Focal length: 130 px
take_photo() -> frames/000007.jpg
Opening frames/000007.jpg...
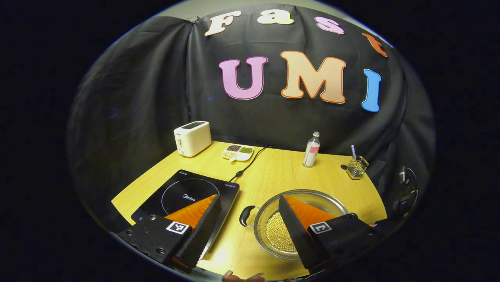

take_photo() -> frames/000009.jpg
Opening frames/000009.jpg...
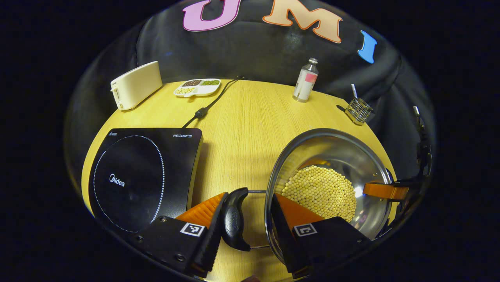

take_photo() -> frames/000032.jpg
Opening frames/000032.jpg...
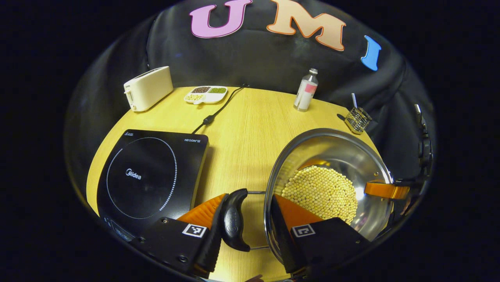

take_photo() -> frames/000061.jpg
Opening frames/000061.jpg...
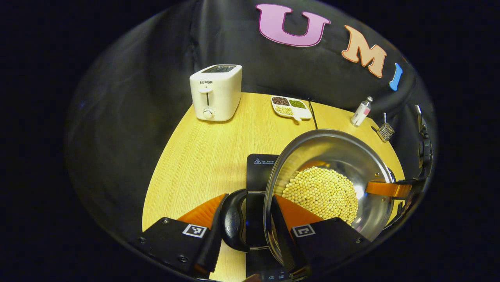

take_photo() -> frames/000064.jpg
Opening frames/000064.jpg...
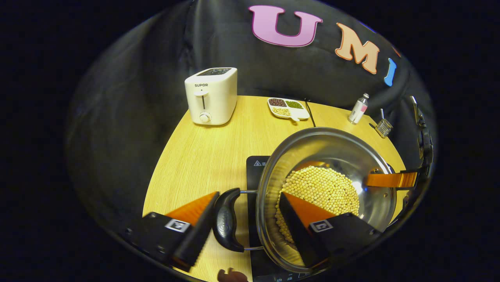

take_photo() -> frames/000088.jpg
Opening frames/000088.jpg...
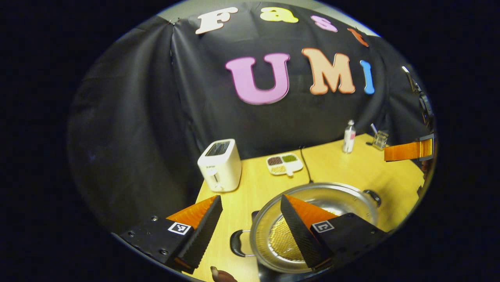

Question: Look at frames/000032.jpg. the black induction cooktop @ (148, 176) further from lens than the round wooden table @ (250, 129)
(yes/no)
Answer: No

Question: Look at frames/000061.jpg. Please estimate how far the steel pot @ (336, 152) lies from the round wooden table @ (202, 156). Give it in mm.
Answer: 297 mm

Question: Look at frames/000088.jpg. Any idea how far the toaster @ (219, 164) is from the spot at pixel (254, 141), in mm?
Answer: 323 mm

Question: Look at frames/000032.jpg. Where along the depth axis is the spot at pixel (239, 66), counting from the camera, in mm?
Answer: 461 mm

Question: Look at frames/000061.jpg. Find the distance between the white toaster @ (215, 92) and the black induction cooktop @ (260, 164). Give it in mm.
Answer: 237 mm

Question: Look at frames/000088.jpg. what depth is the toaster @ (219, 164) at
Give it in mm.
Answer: 406 mm

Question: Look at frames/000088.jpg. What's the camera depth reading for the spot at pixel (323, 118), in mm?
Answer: 595 mm

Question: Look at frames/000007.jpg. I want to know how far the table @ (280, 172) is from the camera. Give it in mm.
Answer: 521 mm

